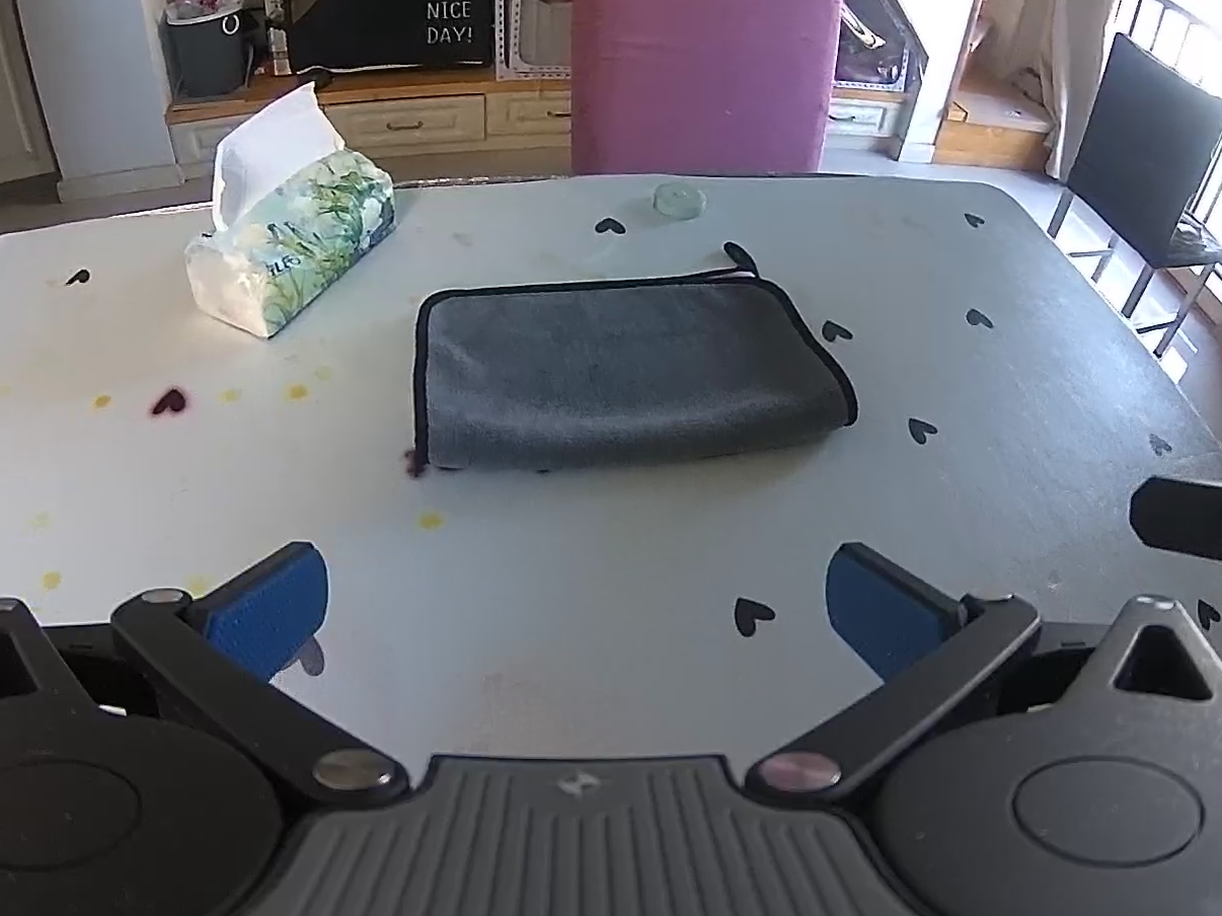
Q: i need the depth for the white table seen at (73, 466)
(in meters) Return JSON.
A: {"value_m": 0.445}
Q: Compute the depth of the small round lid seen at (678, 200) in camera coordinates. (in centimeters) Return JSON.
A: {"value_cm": 70.7}
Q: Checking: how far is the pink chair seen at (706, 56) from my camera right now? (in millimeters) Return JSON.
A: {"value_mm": 1866}
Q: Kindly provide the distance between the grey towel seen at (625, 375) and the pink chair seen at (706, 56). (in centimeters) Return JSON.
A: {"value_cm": 161.0}
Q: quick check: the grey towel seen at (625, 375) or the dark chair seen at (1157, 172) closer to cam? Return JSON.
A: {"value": "grey towel"}
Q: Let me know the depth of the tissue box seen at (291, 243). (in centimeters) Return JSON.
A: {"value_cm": 53.7}
